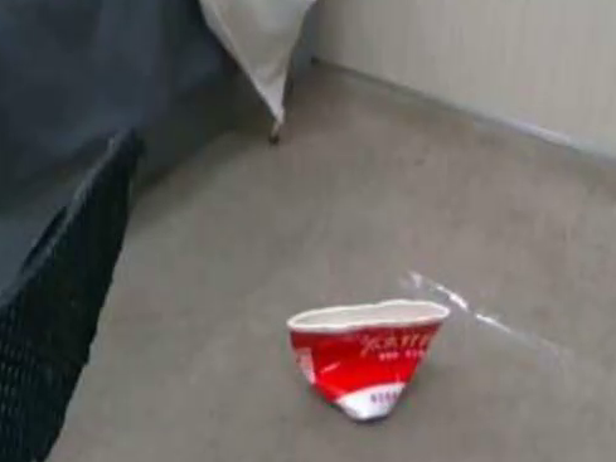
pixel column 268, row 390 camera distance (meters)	0.651
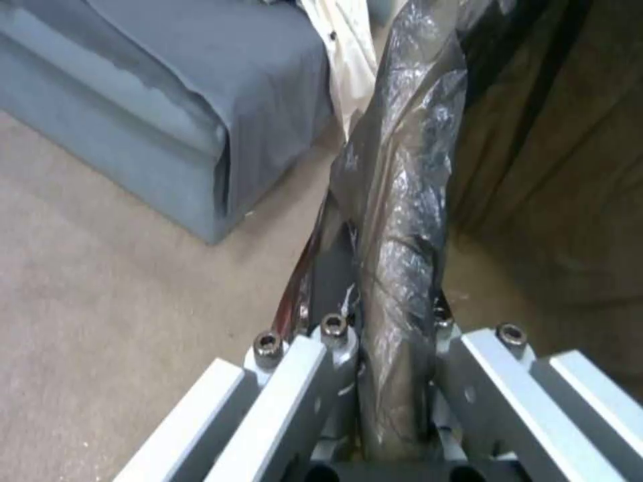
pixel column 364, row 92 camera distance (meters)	0.891
